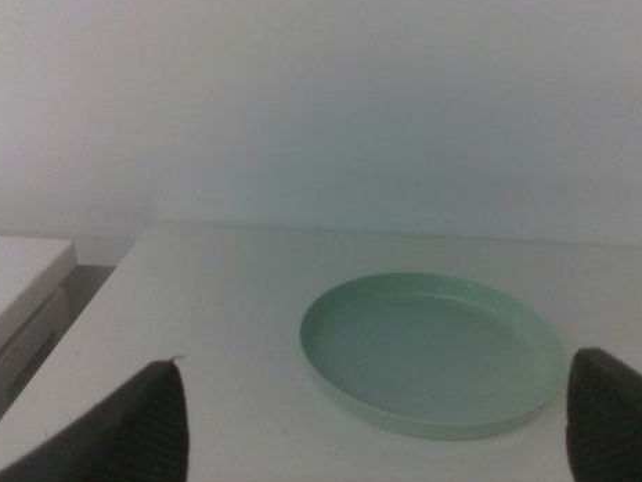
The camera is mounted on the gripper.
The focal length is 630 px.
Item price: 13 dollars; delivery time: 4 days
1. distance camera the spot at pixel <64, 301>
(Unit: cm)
60.1 centimeters
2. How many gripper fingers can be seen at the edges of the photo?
Two gripper fingers can be seen.
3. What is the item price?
The item price is 13 dollars.
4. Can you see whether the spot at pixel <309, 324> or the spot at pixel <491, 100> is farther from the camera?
The spot at pixel <491, 100>
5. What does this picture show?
A shallow pale green dish sits on a white surface in front of a plain white wall, with dark gripper fingers at the lower edges.
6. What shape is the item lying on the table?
It is round.
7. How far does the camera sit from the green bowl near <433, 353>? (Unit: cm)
46.2 centimeters
